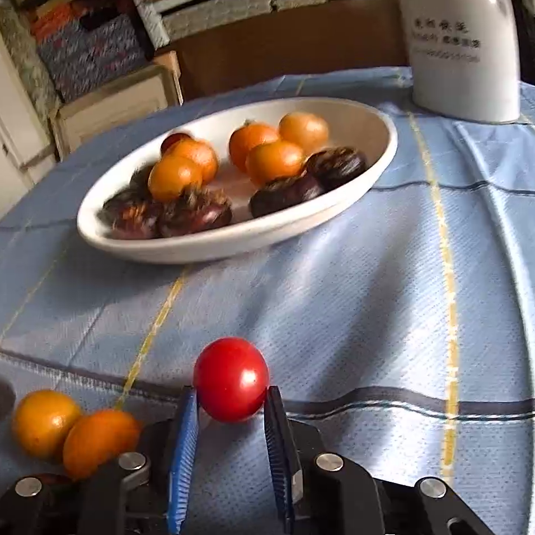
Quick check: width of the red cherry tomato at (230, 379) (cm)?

About 2.7 centimeters, judging by the image.

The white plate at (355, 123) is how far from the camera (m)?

It's roughly 0.246 meters from the lens.

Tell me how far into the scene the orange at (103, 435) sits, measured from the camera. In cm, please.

About 11.5 centimeters from the camera.

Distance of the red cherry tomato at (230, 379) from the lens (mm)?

It's roughly 115 millimeters from the lens.

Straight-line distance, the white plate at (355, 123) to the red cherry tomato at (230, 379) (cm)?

About 24.5 centimeters apart.

